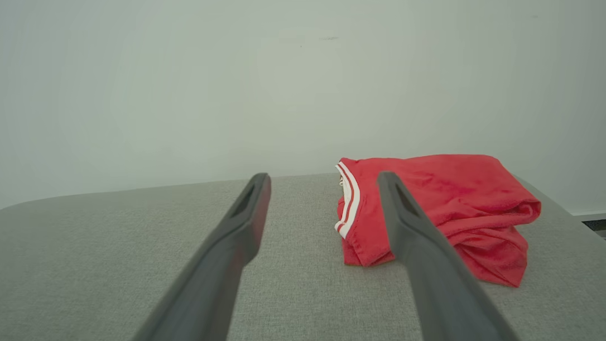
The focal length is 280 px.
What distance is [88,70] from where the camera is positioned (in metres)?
0.552

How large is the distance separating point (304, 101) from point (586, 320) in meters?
0.519

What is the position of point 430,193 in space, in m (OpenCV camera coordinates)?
(0.158, 0.029, 0.332)

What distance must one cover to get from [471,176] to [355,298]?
21.1 cm

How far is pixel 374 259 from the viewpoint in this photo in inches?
11.42

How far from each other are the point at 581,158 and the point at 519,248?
24.44 inches

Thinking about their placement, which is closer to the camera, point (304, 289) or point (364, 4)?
point (304, 289)

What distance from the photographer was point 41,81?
555 millimetres

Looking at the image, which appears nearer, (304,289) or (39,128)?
(304,289)

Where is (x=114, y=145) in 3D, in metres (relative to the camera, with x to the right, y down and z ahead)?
(-0.420, -0.055, 0.620)

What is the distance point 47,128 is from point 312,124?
58.0 cm

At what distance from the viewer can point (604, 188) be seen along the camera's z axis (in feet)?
2.179

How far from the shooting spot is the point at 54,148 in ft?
2.014

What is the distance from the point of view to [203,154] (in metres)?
0.640

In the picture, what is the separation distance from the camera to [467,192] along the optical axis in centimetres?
32.6

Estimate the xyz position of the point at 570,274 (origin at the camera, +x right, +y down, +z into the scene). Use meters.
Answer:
(0.283, 0.111, 0.270)

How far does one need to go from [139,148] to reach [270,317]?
529 mm

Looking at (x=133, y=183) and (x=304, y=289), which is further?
(x=133, y=183)

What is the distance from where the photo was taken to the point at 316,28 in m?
0.523

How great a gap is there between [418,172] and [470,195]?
6.9 cm

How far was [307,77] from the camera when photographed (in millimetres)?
562
